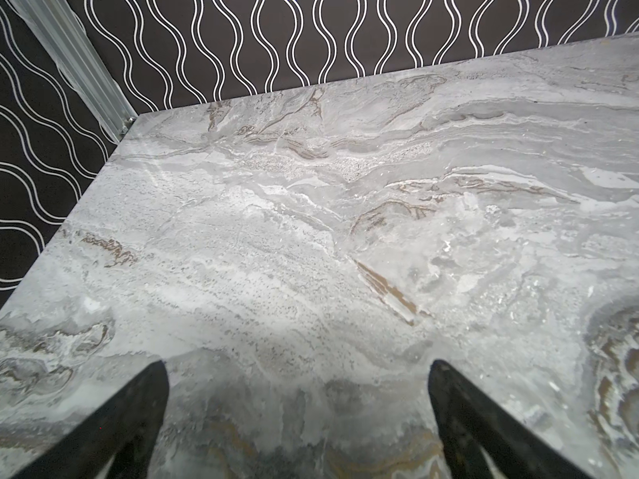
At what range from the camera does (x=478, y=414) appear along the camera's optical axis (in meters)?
0.076

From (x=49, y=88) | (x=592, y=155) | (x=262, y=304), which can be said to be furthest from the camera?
(x=49, y=88)

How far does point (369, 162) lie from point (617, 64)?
30.0 cm

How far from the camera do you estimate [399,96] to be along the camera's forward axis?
1.047 ft

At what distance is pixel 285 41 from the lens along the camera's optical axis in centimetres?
36.2

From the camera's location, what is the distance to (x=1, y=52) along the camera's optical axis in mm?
258

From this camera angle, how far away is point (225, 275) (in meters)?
0.195

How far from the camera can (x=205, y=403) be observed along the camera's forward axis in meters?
0.147

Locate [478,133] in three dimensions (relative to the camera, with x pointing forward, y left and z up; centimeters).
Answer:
(26.1, -14.9, 9.5)

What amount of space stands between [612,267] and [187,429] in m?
0.257

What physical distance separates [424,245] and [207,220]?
17.8 centimetres

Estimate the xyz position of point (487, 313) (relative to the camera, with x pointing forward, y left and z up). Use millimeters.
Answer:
(163, -95, -39)

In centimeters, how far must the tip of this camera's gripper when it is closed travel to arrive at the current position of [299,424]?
5.8

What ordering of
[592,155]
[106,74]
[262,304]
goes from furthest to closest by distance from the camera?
[106,74] → [592,155] → [262,304]

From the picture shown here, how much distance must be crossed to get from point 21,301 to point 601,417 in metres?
0.370

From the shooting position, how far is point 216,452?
5.28 inches

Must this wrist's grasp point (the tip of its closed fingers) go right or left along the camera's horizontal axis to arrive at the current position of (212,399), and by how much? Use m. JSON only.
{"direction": "left", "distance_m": 0.052}

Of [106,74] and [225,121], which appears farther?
[106,74]

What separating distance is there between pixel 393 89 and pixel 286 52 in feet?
0.535

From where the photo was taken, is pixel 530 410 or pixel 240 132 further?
pixel 240 132

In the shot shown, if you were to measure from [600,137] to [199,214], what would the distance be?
0.351 m

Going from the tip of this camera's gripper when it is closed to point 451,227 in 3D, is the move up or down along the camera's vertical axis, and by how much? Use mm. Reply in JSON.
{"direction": "up", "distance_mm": 56}

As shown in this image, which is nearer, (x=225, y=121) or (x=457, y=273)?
(x=457, y=273)

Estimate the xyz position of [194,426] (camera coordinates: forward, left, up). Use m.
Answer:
(0.141, 0.067, -0.092)

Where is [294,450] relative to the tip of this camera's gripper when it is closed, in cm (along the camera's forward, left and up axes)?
(3.7, 0.5, -4.8)

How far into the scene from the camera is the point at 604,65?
308mm

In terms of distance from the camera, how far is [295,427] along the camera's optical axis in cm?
13.8
